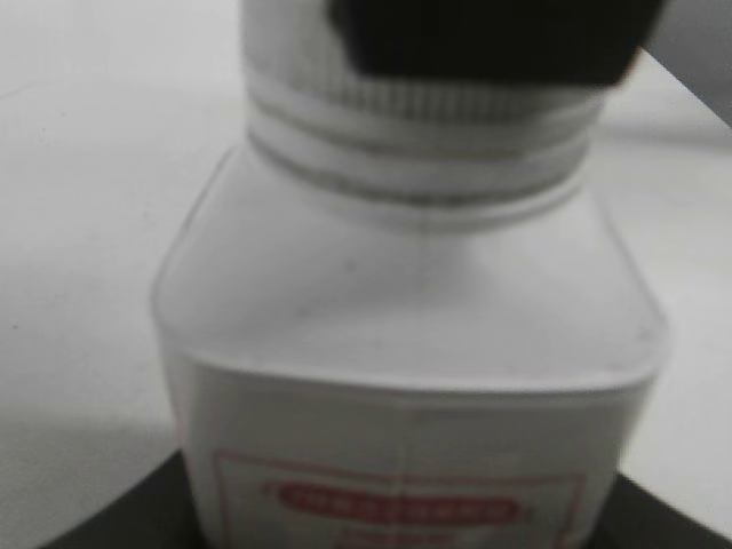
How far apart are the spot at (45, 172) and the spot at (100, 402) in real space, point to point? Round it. I get 15cm.
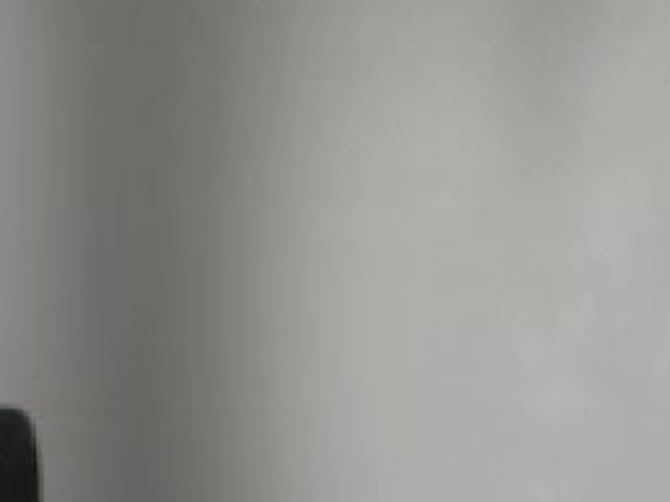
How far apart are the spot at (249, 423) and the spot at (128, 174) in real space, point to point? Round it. I get 6cm.
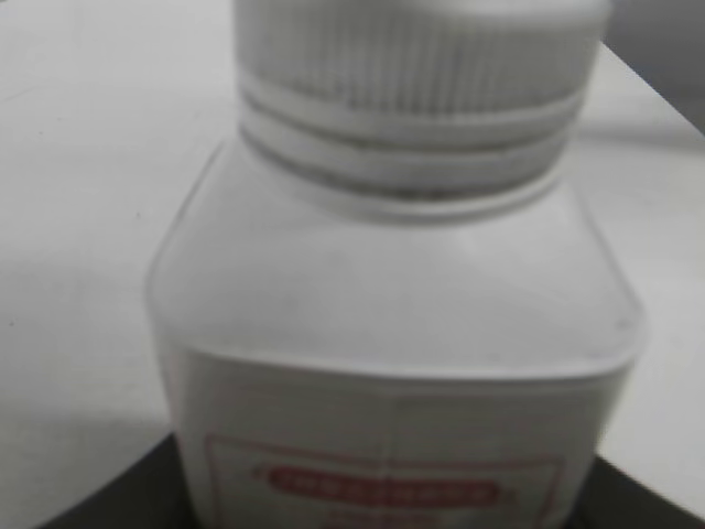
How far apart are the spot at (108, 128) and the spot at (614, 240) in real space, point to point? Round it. I get 28cm.
